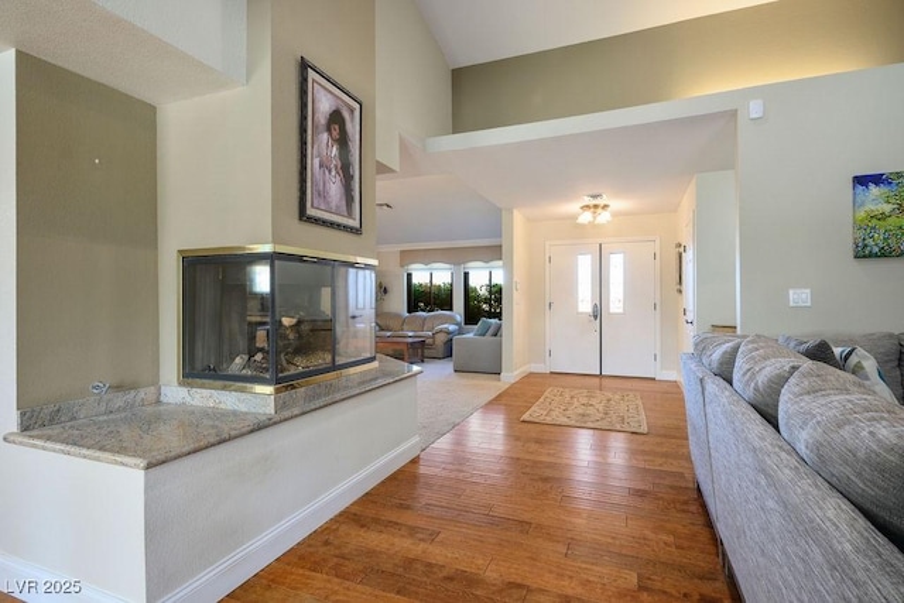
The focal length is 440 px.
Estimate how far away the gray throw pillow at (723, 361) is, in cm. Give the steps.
Opposite edges: (694, 337), (747, 337)
Actual size ≈ 24.9 cm
Size in pixels = 747 - 694 = 53 px
Distance = focal length · actual size / size in pixels = 440 · 24.9 / 53 = 206.7 cm
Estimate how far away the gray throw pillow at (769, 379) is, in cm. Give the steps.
Opposite edges: (791, 349), (757, 412)
Actual size ≈ 23.5 cm
Size in pixels = √((791 - 757)² + (412 - 349)²) = 72 px
Distance = focal length · actual size / size in pixels = 440 · 23.5 / 72 = 143.6 cm
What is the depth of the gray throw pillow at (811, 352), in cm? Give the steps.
Opposite edges: (778, 340), (838, 359)
Actual size ≈ 25.5 cm
Size in pixels = √((838 - 778)² + (359 - 340)²) = 63 px
Distance = focal length · actual size / size in pixels = 440 · 25.5 / 63 = 178.1 cm
